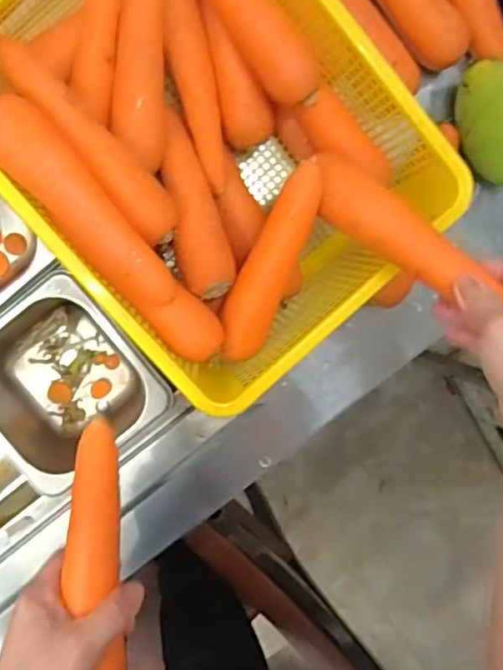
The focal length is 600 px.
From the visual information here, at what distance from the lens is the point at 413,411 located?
1.529 meters

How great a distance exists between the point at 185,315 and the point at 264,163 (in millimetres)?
188

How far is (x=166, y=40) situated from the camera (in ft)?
1.544

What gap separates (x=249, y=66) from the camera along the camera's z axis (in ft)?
1.579

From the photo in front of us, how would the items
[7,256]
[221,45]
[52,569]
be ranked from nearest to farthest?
[52,569] → [221,45] → [7,256]

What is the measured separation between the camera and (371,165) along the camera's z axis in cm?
50.6

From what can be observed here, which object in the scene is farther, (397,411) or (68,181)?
(397,411)

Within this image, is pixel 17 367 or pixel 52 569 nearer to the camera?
pixel 52 569

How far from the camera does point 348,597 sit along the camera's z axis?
1630 millimetres

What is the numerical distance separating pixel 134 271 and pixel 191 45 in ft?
0.636

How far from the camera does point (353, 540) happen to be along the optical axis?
1614mm

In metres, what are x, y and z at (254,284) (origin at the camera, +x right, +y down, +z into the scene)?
(0.000, -0.039, 0.466)

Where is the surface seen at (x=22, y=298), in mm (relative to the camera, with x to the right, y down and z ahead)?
(-214, -34, 546)

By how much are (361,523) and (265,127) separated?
1319mm

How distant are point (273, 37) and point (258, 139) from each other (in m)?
0.076

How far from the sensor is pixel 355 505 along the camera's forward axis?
5.253 feet

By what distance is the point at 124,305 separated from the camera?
46.0 cm

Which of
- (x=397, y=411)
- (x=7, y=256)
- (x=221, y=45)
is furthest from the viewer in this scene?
(x=397, y=411)

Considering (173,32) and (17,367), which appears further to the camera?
(17,367)

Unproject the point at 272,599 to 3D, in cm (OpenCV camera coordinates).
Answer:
(2.2, 31.3, 71.4)

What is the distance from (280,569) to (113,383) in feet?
0.927

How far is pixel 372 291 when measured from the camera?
471 mm

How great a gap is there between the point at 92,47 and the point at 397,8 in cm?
28.5
